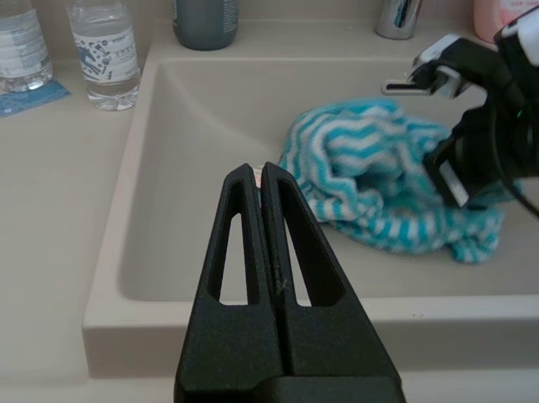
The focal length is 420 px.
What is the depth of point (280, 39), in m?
0.499
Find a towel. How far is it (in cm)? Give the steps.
Pixel: (362, 172)
Opposite edges: (289, 129), (499, 231)
Size in the image = √((499 - 289)² + (231 - 129)²) = 233 px
True size ≈ 20.5 cm
Distance from the camera = focal length · true size / size in the image = 420 · 20.5 / 233 = 37.0 cm
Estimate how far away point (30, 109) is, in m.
0.474
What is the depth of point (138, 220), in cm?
27.7
